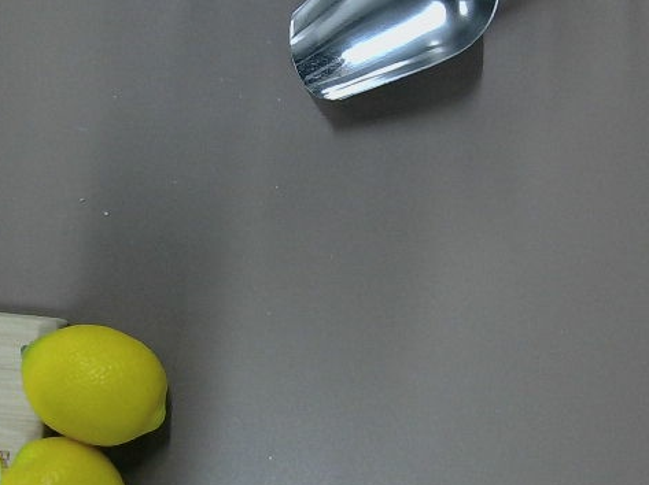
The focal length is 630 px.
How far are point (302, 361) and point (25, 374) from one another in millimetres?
169

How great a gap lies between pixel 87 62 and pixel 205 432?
0.270m

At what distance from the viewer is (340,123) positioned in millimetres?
446

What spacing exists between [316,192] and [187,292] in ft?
0.366

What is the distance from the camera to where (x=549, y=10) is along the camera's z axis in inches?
17.74

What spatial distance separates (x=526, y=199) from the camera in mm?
442

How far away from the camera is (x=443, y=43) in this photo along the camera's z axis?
0.423 meters

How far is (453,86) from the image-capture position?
447 millimetres

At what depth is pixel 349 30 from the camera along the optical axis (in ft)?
1.399

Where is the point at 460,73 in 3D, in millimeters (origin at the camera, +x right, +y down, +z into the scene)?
(98, -122, 448)

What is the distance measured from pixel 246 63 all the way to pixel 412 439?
0.932 ft

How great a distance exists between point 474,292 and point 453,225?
0.048m

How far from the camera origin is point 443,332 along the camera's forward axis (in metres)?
0.436

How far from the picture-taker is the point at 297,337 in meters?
0.436

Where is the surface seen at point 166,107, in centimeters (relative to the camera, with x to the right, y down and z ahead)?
(-11.1, -9.6, 44.7)

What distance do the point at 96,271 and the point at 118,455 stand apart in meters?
0.122

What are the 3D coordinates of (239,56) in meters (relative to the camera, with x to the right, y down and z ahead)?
(-0.061, -0.133, 0.449)

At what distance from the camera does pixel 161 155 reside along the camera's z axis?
0.445 m
